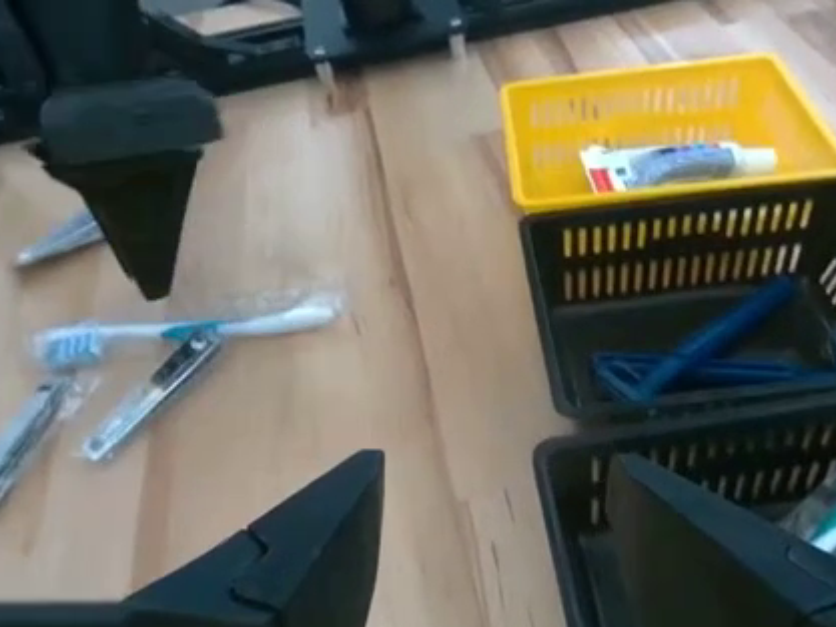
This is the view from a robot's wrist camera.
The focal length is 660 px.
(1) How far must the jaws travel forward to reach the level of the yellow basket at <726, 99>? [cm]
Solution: 30.4 cm
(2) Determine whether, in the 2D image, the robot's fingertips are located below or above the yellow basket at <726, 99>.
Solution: below
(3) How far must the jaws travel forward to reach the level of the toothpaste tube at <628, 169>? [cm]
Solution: 26.1 cm
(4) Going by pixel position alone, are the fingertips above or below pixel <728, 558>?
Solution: above
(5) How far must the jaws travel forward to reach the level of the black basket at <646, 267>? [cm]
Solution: 21.5 cm
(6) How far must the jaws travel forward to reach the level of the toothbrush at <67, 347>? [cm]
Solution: 23.1 cm
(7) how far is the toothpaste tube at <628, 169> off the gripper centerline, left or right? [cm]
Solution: right: 8.4 cm
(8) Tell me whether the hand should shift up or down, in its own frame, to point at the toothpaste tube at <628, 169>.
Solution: up
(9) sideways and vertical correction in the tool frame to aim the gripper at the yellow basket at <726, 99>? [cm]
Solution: right: 14.8 cm, then up: 6.8 cm
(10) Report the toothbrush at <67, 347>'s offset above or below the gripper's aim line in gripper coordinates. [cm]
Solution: down: 5.7 cm
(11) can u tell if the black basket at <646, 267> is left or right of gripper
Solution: right
